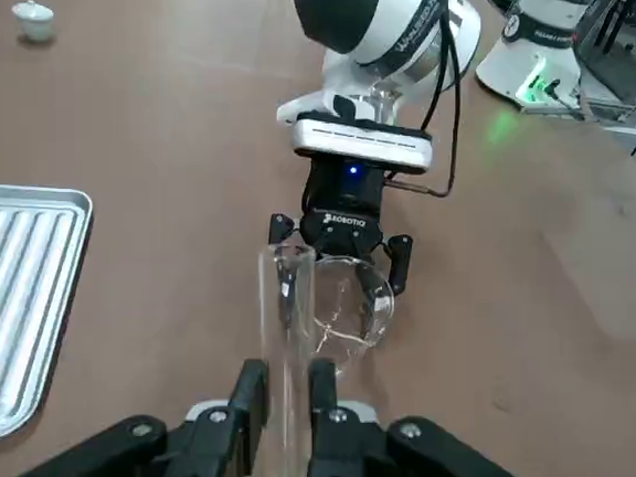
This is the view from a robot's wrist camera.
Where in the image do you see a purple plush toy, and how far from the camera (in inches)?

No purple plush toy visible.

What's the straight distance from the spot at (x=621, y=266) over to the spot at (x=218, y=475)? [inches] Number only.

26.6

